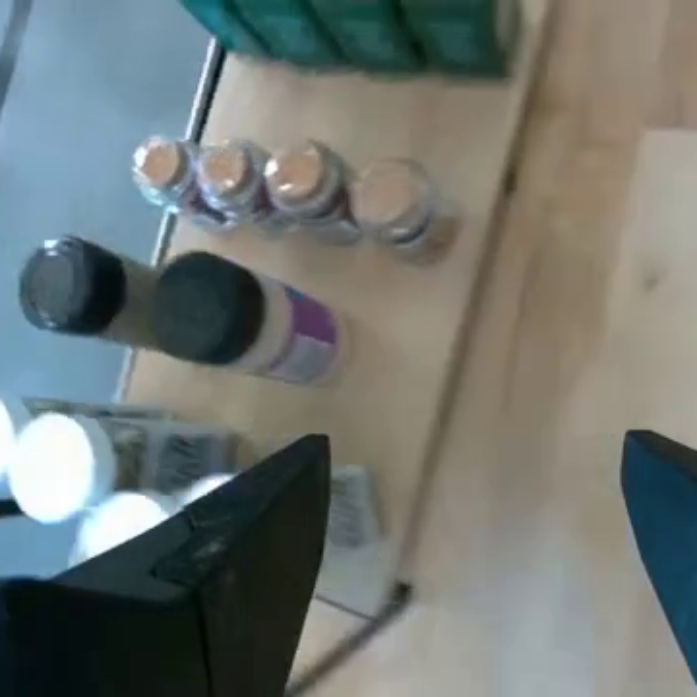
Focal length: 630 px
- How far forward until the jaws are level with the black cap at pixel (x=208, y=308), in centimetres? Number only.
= 13.9
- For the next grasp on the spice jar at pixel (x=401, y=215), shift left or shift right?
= left
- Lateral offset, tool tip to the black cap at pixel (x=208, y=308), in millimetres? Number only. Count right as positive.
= -90
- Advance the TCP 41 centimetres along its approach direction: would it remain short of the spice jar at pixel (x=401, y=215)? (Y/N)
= N
